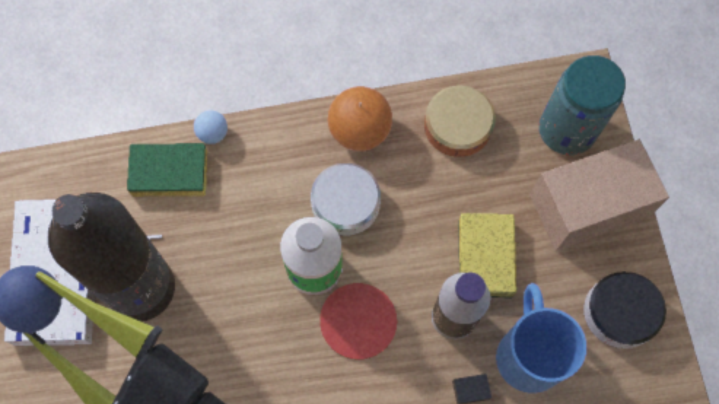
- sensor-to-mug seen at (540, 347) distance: 43 inches.
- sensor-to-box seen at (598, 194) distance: 43 inches.
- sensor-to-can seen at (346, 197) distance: 44 inches.
